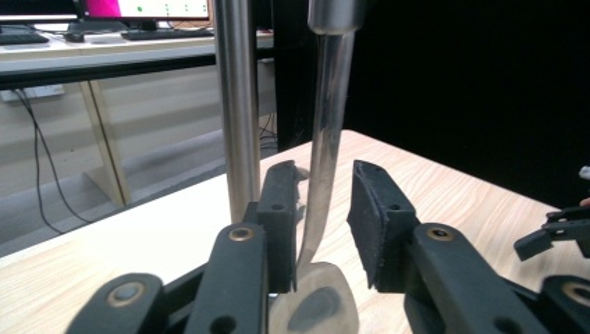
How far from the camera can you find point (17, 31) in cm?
131.9

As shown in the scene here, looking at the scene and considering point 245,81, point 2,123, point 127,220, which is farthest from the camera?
point 2,123

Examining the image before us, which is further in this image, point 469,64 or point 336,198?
point 469,64

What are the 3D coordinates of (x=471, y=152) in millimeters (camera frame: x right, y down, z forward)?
(530, -45, 906)

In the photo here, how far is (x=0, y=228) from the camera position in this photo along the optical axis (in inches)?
48.18

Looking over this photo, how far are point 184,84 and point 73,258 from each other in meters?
1.191

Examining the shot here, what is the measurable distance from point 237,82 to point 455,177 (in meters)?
0.528

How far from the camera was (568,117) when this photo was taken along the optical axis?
72.9cm

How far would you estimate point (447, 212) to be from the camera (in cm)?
46.4

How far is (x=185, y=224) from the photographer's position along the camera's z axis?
0.417 metres

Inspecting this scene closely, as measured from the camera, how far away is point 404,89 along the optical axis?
38.53 inches

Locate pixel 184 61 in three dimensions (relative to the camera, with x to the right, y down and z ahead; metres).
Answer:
(-0.372, -0.354, 1.010)

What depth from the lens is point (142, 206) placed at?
44.7cm

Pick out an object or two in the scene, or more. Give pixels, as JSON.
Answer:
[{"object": "ladle", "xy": [320, 173]}]

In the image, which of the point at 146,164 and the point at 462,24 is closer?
the point at 462,24

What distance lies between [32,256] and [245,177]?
361 millimetres

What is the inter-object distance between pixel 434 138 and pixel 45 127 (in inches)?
53.74

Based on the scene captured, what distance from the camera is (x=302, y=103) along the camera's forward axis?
1.435 meters
